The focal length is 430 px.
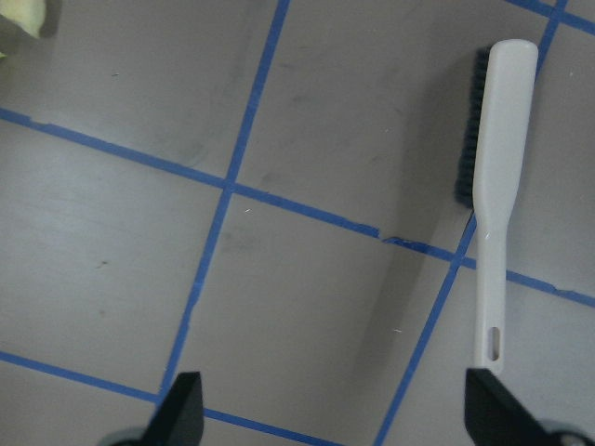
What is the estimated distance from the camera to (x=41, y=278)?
42.2 cm

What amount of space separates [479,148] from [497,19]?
0.13m

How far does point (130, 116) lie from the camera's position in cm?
39.4

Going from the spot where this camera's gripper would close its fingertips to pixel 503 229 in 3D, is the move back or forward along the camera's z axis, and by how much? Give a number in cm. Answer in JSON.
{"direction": "forward", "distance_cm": 21.7}

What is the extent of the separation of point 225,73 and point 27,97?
18.1 centimetres

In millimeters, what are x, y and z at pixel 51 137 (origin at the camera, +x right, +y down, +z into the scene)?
(-232, -77, 395)

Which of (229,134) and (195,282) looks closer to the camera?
(229,134)

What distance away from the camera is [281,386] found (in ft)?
1.49

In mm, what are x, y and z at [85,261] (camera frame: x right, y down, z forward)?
(-213, 41, 420)

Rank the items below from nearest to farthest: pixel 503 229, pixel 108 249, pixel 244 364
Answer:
pixel 503 229
pixel 108 249
pixel 244 364

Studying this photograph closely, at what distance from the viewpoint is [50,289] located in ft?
1.40

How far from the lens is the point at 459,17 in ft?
1.26

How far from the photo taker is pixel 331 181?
410mm

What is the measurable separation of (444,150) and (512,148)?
0.212ft

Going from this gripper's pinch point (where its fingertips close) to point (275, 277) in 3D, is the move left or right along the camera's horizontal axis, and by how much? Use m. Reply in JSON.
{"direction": "left", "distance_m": 0.038}

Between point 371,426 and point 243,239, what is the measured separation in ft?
0.82

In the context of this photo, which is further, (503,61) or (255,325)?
(255,325)

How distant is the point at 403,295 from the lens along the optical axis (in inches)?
17.14

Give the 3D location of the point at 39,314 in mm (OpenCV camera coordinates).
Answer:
(-265, 95, 430)

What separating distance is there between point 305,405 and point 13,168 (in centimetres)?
37.2

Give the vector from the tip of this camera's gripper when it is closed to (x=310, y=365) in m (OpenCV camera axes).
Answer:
(-0.004, 0.092, 0.289)

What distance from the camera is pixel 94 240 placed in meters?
0.42

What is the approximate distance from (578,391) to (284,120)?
1.395 feet

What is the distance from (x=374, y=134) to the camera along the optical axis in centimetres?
40.2

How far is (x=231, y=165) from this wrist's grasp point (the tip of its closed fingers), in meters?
0.28

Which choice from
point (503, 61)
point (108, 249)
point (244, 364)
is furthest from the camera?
point (244, 364)

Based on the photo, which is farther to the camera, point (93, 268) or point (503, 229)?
point (93, 268)
